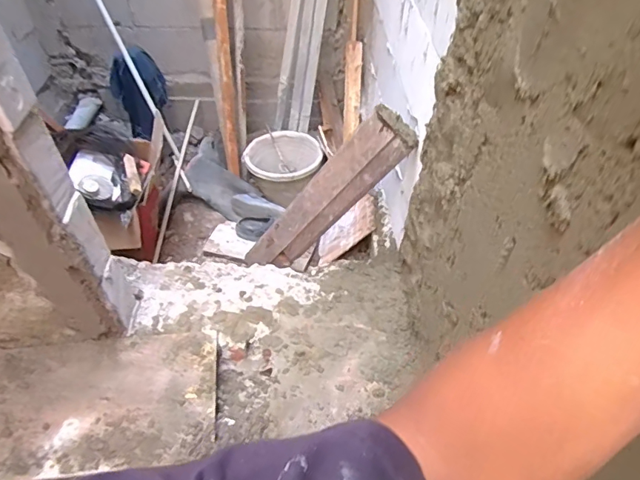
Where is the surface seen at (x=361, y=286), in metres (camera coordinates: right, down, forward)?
(0.111, 0.125, 1.264)

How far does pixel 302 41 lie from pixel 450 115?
102.3 cm

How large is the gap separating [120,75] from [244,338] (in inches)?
45.60

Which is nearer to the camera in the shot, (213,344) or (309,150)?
(213,344)

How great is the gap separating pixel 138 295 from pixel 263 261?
0.389m

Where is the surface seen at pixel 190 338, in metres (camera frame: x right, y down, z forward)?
(-0.315, 0.241, 1.142)

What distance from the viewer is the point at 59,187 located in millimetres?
876

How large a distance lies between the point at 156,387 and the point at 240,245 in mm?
666

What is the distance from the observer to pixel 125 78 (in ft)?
5.703

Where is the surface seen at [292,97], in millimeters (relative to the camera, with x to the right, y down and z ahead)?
(-102, -540, 1773)

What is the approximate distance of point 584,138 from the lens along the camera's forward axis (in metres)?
0.432

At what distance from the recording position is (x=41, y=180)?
82.3 cm

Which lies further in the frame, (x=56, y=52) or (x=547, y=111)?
(x=56, y=52)

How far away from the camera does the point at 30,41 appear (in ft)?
6.013

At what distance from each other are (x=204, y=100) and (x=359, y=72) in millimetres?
697

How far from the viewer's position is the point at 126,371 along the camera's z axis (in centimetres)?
108.8

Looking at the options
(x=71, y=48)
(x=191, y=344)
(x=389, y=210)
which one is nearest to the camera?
(x=191, y=344)

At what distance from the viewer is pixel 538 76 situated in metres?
0.511

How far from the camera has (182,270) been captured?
1.349m

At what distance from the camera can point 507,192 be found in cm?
59.5

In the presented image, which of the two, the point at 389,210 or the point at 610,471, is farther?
the point at 389,210

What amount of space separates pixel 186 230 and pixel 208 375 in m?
0.750

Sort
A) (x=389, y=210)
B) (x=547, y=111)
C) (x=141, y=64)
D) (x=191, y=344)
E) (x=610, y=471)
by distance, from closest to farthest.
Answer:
1. (x=610, y=471)
2. (x=547, y=111)
3. (x=191, y=344)
4. (x=389, y=210)
5. (x=141, y=64)
